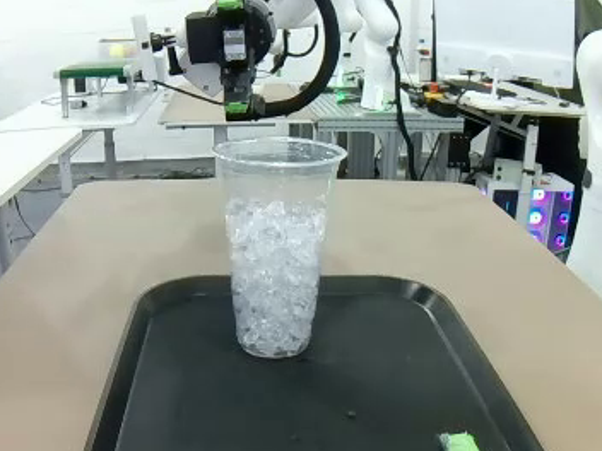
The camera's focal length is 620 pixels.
How much further from the camera does the surface at (x=469, y=241) appear to be than the surface at (x=553, y=344) (centimetres)? Number only.
Answer:
20.7
What is the depth value of the surface at (x=474, y=267) (centimetres)? Number only.
Answer:
62.5
What's the camera depth reading for the surface at (x=464, y=258) (centimetres)? Number only.
Answer:
64.2
Give me the depth of the surface at (x=436, y=168). Use centimetres. Number only.
Answer:
280.6
In three-dimensional space, how far apart are the surface at (x=553, y=344) and the surface at (x=436, y=168) (centimetres)? Number only.
Answer:
238.7
Any idea how far the surface at (x=474, y=267) is from the surface at (x=568, y=5) (centimetres)? Number only.
Answer:
197.8
What's the distance from my viewpoint to the surface at (x=553, y=417) (centimetres)? Number only.
Answer:
39.1
what is distance of the surface at (x=568, y=5) to the camera
Use centimetres. Number only.
Answer:
215.8
